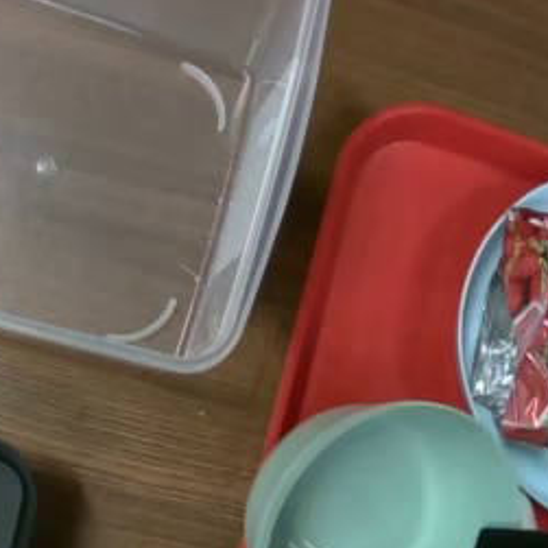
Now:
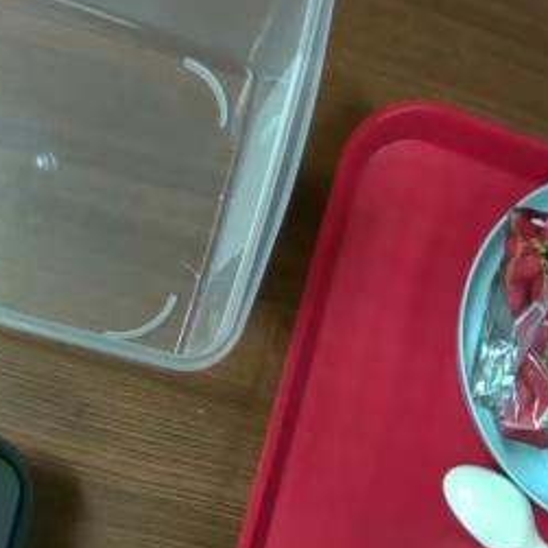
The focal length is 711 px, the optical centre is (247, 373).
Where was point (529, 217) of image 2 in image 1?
[527, 217]
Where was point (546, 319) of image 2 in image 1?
[545, 318]
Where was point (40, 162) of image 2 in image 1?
[40, 168]
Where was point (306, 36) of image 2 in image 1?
[302, 39]
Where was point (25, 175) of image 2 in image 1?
[25, 181]
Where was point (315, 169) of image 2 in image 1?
[313, 171]
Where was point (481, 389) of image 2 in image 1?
[481, 389]
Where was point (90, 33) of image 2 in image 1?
[88, 39]
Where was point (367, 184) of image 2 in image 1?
[365, 186]
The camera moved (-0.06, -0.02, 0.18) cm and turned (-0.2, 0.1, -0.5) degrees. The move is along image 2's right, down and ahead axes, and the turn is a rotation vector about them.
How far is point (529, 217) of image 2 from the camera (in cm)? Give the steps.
In image 1: (527, 217)
Lens distortion: small
Corrected for the turn = (527, 217) rotated by (0.2, -0.1, 0.5) degrees = (527, 217)
Shift in x = 527 - 529 = -2 px, too small to triangulate
Depth by eye ≈ 34.1 cm
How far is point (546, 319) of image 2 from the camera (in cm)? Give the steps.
In image 1: (545, 318)
Lens distortion: small
Corrected for the turn = (545, 318) rotated by (0.2, -0.1, 0.5) degrees = (544, 318)
Shift in x = 544 - 546 = -2 px, too small to triangulate
Depth by eye ≈ 33.6 cm
